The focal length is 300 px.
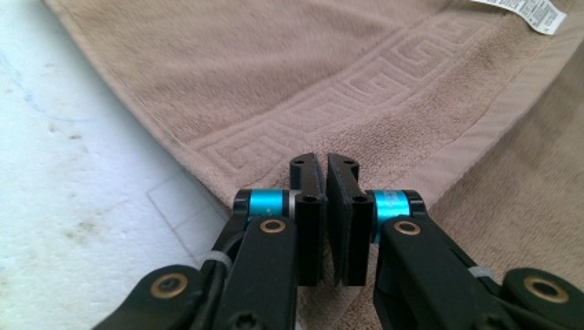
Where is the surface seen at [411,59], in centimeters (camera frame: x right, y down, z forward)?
(8.4, -7.4, 21.0)

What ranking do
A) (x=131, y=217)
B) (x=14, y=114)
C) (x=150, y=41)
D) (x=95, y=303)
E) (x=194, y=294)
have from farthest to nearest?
(x=150, y=41)
(x=14, y=114)
(x=131, y=217)
(x=95, y=303)
(x=194, y=294)

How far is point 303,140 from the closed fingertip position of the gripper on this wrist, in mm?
49

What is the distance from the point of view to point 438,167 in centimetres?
15.1

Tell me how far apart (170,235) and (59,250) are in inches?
1.71

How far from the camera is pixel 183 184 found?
14.1cm

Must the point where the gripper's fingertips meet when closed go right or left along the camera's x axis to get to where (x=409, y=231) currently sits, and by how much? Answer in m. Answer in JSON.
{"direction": "right", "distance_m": 0.019}

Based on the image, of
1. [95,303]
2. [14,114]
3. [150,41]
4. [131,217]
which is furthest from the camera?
[150,41]

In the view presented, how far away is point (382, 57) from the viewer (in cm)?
21.0

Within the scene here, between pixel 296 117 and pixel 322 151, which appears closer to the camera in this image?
pixel 322 151

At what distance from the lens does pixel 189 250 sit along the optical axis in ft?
0.415

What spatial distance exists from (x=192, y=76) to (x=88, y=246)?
0.354ft

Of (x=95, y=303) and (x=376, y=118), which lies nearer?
(x=95, y=303)

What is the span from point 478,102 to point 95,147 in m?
0.225

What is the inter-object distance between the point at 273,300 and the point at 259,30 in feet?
0.665

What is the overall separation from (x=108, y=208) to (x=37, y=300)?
41 mm

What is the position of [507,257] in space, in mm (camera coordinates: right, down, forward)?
(89, 38, 122)

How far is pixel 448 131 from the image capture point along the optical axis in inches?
6.78

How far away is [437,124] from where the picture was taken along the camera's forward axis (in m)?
0.175

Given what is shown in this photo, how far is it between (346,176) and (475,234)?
8.0cm

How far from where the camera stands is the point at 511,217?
143mm

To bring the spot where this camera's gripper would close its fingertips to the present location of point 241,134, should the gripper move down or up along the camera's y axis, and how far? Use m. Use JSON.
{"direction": "up", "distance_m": 0.024}

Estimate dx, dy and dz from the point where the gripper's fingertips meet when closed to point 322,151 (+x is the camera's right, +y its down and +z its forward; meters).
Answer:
(0.006, -0.014, 0.036)

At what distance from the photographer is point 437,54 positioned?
8.43 inches

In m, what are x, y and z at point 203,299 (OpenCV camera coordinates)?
(-0.017, 0.025, 0.056)

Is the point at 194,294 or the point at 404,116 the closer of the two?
the point at 194,294

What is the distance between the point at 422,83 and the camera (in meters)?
0.195
